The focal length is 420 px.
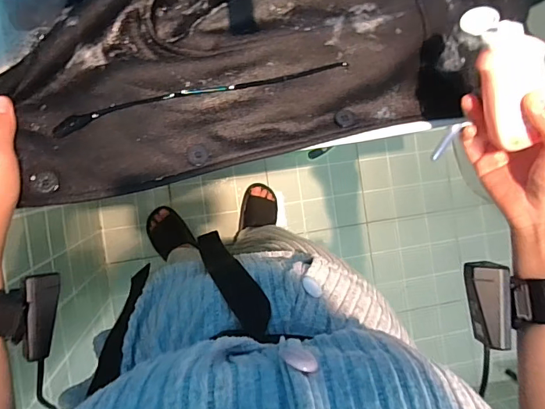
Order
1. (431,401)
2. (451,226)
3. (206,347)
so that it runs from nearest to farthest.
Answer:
(431,401) < (206,347) < (451,226)

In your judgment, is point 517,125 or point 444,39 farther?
point 444,39

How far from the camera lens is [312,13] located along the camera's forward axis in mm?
435

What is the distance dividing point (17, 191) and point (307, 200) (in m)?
1.069

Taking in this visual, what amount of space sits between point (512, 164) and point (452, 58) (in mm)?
133

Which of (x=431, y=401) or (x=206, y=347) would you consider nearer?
(x=431, y=401)

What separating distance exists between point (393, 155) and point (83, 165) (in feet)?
3.870

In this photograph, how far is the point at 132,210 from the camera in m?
1.316

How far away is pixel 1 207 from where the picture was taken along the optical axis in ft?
1.160

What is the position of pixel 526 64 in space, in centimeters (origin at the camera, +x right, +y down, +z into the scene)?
(19.8, -11.0, 32.1)

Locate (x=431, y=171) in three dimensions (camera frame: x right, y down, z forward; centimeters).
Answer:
(53.7, -11.7, 143.7)

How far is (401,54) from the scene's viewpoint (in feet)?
1.397

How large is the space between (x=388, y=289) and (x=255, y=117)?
1.143m

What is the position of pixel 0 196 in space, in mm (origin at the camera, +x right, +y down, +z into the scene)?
(-226, -8, 352)

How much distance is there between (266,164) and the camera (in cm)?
133.4

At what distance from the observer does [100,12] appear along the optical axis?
393 millimetres

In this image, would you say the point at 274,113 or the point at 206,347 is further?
the point at 274,113

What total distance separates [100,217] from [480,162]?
1.149 metres

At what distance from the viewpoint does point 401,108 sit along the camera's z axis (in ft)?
1.537

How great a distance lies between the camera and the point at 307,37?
0.423 metres

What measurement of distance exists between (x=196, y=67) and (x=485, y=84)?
26.6 cm

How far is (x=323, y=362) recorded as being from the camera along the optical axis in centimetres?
26.4

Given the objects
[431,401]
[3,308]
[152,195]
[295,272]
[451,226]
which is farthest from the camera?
[451,226]
